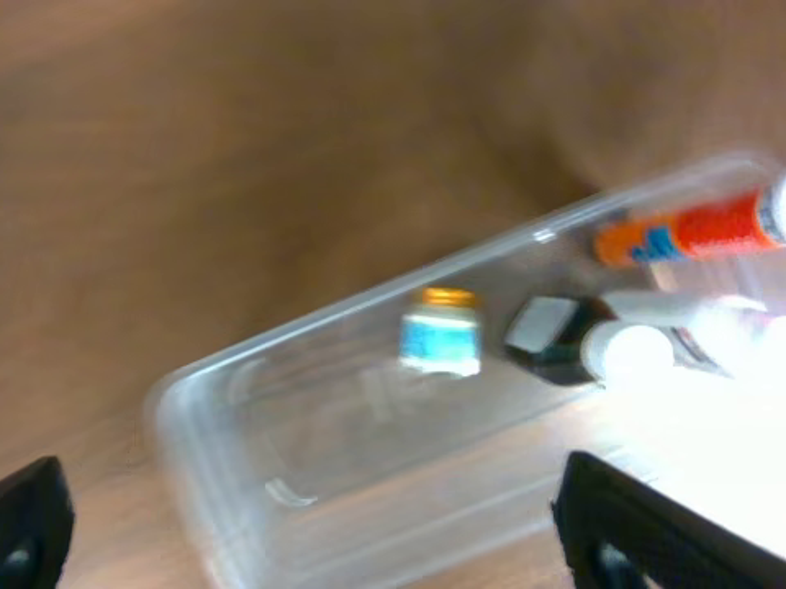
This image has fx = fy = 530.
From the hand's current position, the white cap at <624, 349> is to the right.
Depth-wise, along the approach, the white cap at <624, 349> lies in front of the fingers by 4.8 inches.
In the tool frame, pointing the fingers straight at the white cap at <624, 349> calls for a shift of 5.1 inches right and 1.9 inches down.
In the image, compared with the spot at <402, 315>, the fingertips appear lower.
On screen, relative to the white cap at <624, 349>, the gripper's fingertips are lower.
